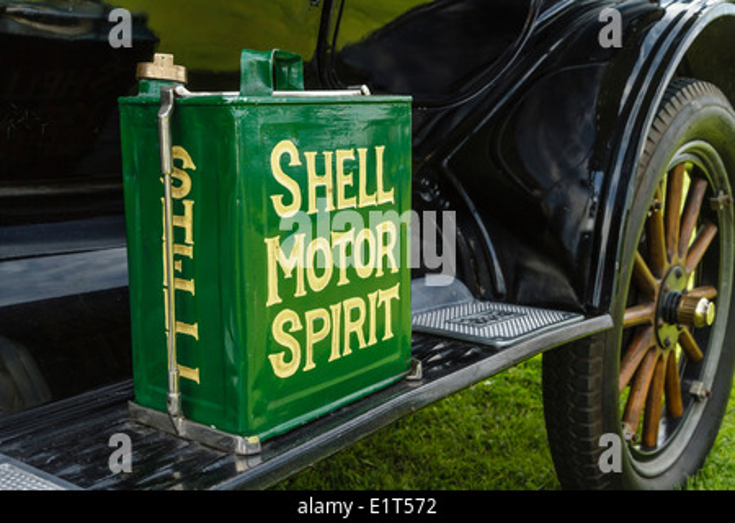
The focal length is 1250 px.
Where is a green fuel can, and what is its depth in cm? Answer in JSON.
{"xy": [263, 250], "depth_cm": 105.9}
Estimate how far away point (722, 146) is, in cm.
177.6
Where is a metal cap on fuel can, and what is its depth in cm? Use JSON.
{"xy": [162, 69], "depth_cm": 109.3}
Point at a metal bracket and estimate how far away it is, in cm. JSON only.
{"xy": [169, 252], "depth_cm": 106.9}
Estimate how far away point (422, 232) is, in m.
1.60
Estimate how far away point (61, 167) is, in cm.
126.3
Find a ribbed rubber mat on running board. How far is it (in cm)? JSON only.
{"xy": [492, 322], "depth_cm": 141.2}
